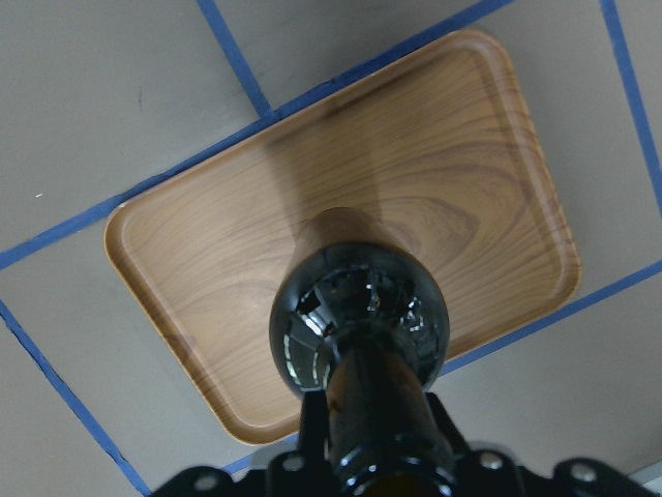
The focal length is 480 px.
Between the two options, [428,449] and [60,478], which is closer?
[428,449]

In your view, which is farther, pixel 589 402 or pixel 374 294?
pixel 589 402

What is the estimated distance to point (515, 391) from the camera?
0.410 meters

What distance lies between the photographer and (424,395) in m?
0.149

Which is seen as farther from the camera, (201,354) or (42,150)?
(201,354)

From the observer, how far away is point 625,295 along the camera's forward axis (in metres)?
0.391

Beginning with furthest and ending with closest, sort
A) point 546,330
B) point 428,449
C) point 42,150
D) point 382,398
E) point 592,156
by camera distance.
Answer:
point 546,330 > point 592,156 > point 42,150 > point 382,398 > point 428,449

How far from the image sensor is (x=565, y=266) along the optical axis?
1.234ft

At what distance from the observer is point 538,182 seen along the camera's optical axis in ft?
1.167

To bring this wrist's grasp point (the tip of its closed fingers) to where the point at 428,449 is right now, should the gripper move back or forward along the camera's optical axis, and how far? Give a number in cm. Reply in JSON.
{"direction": "back", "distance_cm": 4.6}

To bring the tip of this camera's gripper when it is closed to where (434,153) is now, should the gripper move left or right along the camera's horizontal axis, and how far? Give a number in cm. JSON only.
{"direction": "right", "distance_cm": 5.9}

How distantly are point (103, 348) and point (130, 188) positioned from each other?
0.420 feet

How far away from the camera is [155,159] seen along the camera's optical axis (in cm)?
33.2

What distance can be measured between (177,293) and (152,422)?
118 millimetres

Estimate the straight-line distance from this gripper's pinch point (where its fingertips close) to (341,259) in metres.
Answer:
0.066

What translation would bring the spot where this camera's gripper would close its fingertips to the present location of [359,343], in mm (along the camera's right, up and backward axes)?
(-3, 25, -9)

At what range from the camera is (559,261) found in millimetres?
375

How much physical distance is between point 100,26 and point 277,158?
0.139 m

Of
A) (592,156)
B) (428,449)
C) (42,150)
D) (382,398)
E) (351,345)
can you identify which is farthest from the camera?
(592,156)

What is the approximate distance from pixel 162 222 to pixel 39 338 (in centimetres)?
13.5

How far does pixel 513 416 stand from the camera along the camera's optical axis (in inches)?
16.42

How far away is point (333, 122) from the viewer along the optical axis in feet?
1.091

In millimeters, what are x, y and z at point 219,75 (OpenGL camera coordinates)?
(-77, 115, -319)

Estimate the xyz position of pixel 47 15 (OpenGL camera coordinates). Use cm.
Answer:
(-18.3, 14.7, -30.1)

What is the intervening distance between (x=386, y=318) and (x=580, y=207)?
0.836ft

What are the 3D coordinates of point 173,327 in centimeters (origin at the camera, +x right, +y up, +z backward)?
(-12.4, -6.1, -36.6)

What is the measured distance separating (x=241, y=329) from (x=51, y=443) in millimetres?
187
